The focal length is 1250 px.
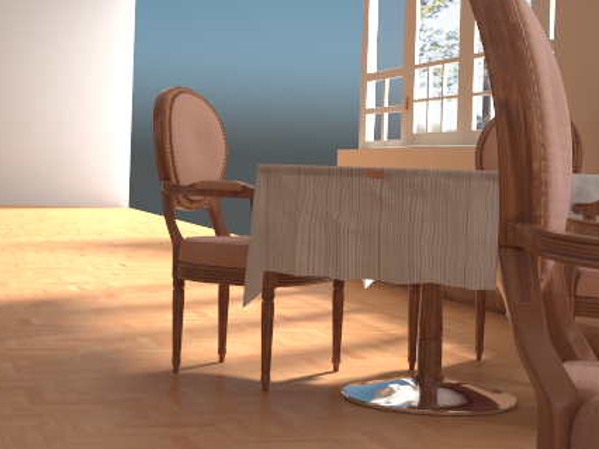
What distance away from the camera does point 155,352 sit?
174 inches

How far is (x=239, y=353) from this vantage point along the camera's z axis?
4.48 meters

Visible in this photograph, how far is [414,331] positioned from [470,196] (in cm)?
108

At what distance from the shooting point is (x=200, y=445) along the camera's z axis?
9.87 ft

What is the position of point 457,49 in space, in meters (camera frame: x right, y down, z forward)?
(0.88, -0.97, 6.96)

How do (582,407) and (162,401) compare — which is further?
(162,401)

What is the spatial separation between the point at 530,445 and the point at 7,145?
50.7 ft

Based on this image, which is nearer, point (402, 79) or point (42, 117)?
point (402, 79)

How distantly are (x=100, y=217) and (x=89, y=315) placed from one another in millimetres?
9550

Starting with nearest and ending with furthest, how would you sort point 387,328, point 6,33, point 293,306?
1. point 387,328
2. point 293,306
3. point 6,33

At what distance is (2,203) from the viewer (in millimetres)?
17771

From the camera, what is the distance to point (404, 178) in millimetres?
3345

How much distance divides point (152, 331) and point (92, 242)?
5.34 metres

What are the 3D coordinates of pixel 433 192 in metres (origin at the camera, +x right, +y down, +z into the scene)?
(0.35, -0.09, 3.31)

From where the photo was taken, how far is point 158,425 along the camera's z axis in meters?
3.21

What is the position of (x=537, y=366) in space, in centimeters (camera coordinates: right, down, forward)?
(27, 16, 143)

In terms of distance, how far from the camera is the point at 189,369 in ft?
13.5

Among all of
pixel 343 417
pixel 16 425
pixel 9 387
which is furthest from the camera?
pixel 9 387

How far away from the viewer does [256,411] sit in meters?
3.45

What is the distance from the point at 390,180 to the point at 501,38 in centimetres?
196

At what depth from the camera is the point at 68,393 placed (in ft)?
11.8

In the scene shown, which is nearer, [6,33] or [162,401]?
[162,401]

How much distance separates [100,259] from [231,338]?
3.78 m
